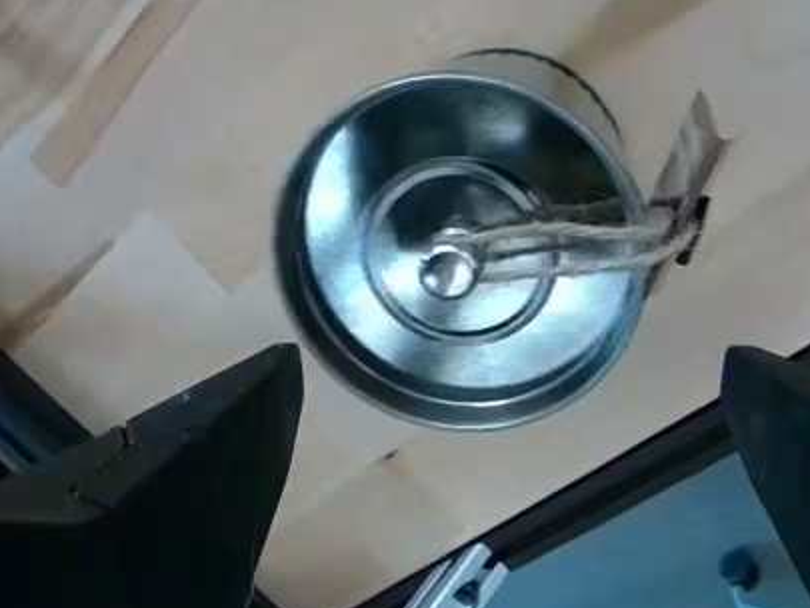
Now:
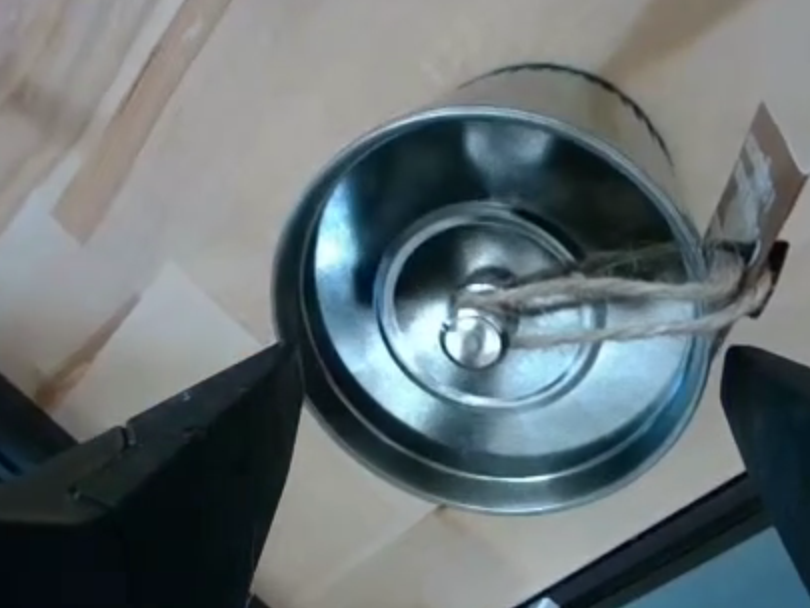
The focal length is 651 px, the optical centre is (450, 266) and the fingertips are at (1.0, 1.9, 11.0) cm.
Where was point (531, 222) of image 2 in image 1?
[500, 176]
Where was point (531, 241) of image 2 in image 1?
[499, 191]
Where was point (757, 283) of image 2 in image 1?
[684, 229]
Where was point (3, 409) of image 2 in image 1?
out of view
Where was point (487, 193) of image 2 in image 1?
[465, 149]
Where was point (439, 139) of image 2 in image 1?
[427, 100]
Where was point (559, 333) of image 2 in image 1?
[520, 269]
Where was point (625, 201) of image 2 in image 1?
[580, 160]
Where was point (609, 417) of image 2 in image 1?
[559, 347]
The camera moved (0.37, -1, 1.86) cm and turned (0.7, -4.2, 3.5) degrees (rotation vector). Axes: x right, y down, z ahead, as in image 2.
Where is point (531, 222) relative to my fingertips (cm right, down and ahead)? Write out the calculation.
Same point in image 1: (500, 176)
Lens distortion: small
Corrected for the turn = (500, 176) rotated by (-0.7, 4.2, -3.5) degrees = (543, 179)
Parallax in y = 179 − 222 = -43 px
Pixels from centre = 179 − 266 = -87 px
Depth = (focal length × move down − pixels from centre × move ahead) ÷ parallax = (651 × (-1) − (-87) × 1.86) ÷ (-43) = (-651 − (-161.82)) ÷ (-43) = -489.18 ÷ (-43) = 11.4 cm
Right of the camera = (x − centre x) × depth ÷ focal length = (531 − 450) × 11.4 ÷ 651 = 1.4 cm
Down from the camera = (y − centre y) × depth ÷ focal length = (222 − 266) × 11.4 ÷ 651 = -0.8 cm
From the fingertips = (right, down, depth) − fingertips = (1.4, -0.8, 11.4) − (1.0, 1.9, 11.0) = (0.4, -2.7, 0.4) cm
Would the fingertips close on that exact spot? no
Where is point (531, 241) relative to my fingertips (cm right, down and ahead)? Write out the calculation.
Same point in image 1: (499, 191)
Lens distortion: small
Corrected for the turn = (499, 191) rotated by (-0.7, 4.2, -3.5) degrees = (543, 194)
Parallax in y = 194 − 241 = -47 px
Pixels from centre = 194 − 266 = -72 px
Depth = (focal length × move down − pixels from centre × move ahead) ÷ parallax = (651 × (-1) − (-72) × 1.86) ÷ (-47) = (-651 − (-133.92)) ÷ (-47) = -517.08 ÷ (-47) = 11.0 cm
Right of the camera = (x − centre x) × depth ÷ focal length = (531 − 450) × 11.0 ÷ 651 = 1.4 cm
Down from the camera = (y − centre y) × depth ÷ focal length = (241 − 266) × 11.0 ÷ 651 = -0.4 cm
From the fingertips = (right, down, depth) − fingertips = (1.4, -0.4, 11.0) − (1.0, 1.9, 11.0) = (0.4, -2.3, 0.0) cm
Would the fingertips close on that exact spot? no
